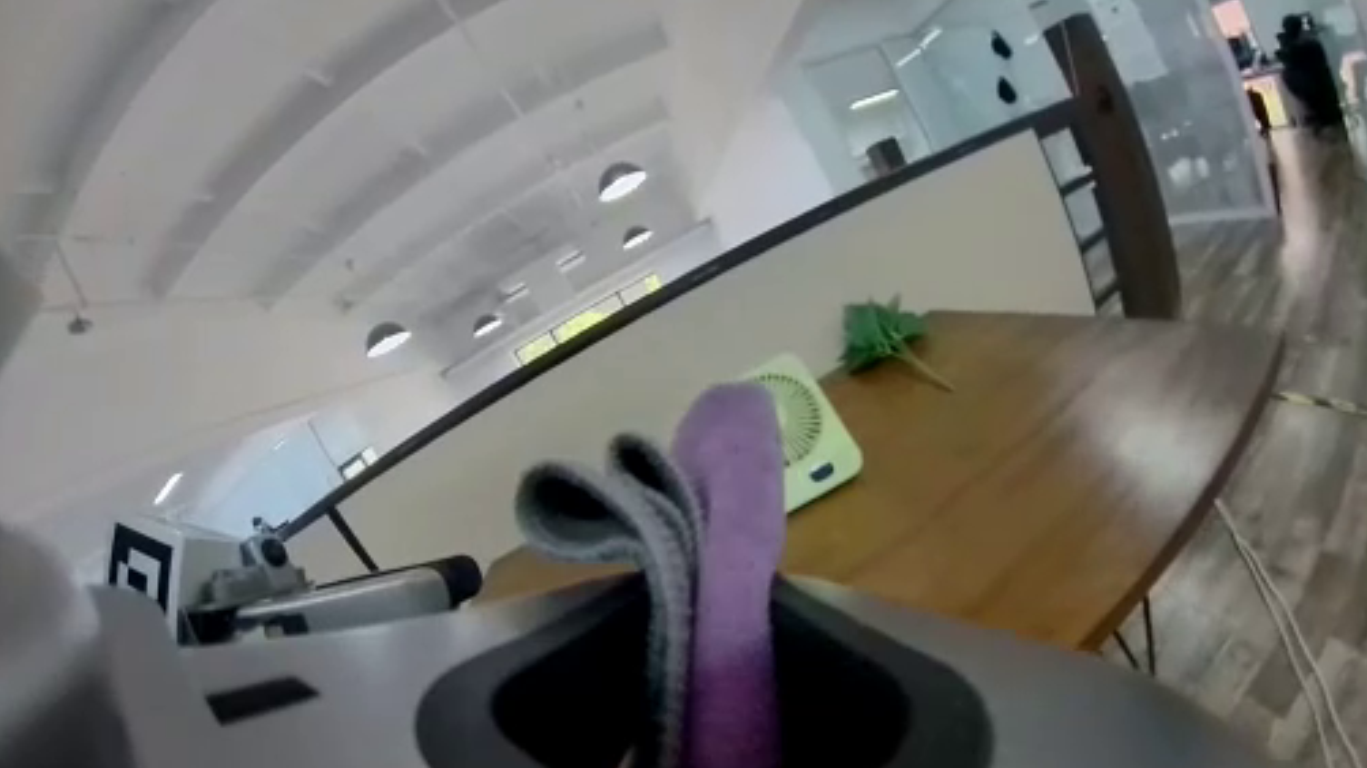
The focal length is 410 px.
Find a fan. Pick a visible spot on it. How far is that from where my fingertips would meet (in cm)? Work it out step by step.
Where the fingertips would meet: at (692, 560), depth ≈ 10.7 cm
Fan: at (823, 456), depth ≈ 42.4 cm
Forward = object depth − fingertip depth = 42.4 − 10.7 = 31.7 cm
Right of the fingertips ≈ 12.0 cm
Down from the fingertips ≈ 4.1 cm
Distance = √(forward² + right² + down²) = √(31.7² + 12.0² + 4.1²) = 34.1 cm
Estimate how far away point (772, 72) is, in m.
2.700
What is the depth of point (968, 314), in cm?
65.3
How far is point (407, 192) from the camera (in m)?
3.414
